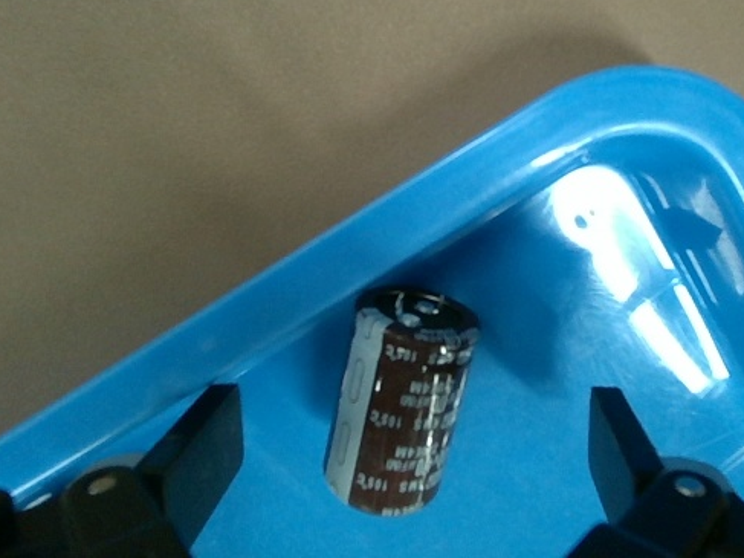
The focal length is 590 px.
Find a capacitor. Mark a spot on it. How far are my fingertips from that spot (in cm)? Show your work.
Where the fingertips would meet: at (415, 421), depth ≈ 16.4 cm
Capacitor: at (414, 337), depth ≈ 12.7 cm
Ahead = object depth − fingertip depth = 12.7 − 16.4 = -3.7 cm
Right of the fingertips ≈ 0.2 cm
Down from the fingertips ≈ -3.3 cm
Distance = √(ahead² + right² + down²) = √((-3.7)² + 0.2² + (-3.3)²) = 5.0 cm
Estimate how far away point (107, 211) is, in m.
0.145
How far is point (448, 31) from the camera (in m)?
0.142
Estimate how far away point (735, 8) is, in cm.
14.5
